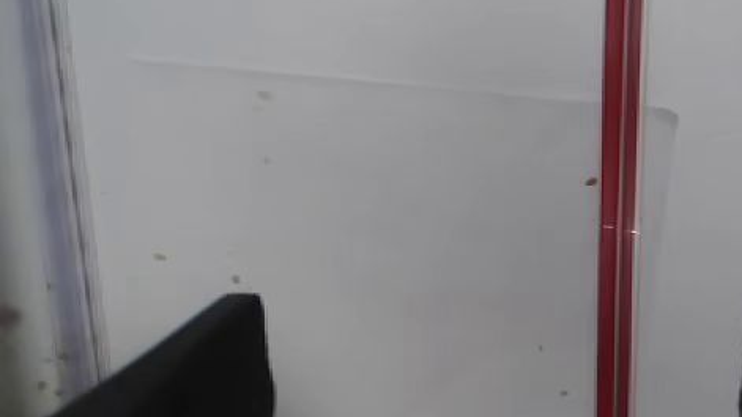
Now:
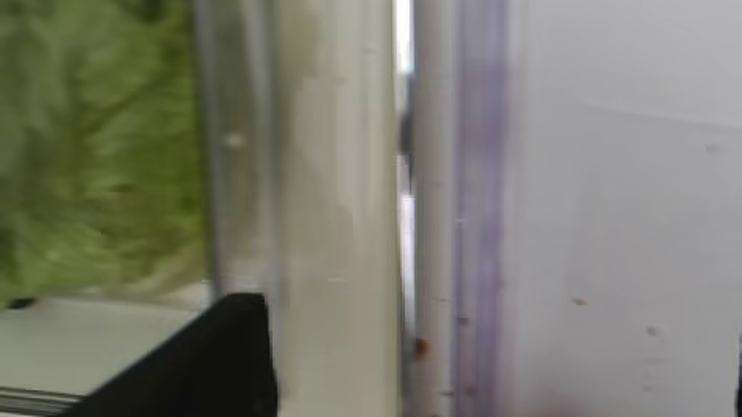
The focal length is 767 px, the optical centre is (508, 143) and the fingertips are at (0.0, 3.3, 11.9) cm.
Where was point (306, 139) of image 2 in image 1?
out of view
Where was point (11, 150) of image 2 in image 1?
out of view
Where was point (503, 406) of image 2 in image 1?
[102, 365]
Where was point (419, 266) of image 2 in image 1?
out of view
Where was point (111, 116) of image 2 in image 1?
out of view
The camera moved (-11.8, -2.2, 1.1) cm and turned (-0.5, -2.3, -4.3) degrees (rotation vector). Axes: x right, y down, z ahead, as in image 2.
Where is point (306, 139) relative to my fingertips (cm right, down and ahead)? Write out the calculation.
Match in image 1: out of view, so can't triangulate
Depth ≈ 21.9 cm
Right of the camera = (x - centre x) * depth / focal length = (306 - 508) * 21.9 / 767 = -5.8 cm
Down from the camera = (y - centre y) * depth / focal length = (139 - 143) * 21.9 / 767 = -0.1 cm
Offset = (right, down, depth) - fingertips = (-5.8, -0.1, 21.9) - (0.0, 3.3, 11.9) = (-5.8, -3.4, 10.0) cm
If I closed now, would that point be between the fingertips? no
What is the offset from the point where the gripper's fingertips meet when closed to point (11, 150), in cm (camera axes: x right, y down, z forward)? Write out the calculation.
Match in image 1: out of view, so can't triangulate
Depth ≈ 19.4 cm
Right of the camera ≈ -12.4 cm
Down from the camera ≈ 0.2 cm
Offset = (right, down, depth) - fingertips = (-12.4, 0.2, 19.4) - (0.0, 3.3, 11.9) = (-12.4, -3.1, 7.5) cm
If I closed now, would that point be between the fingertips? no
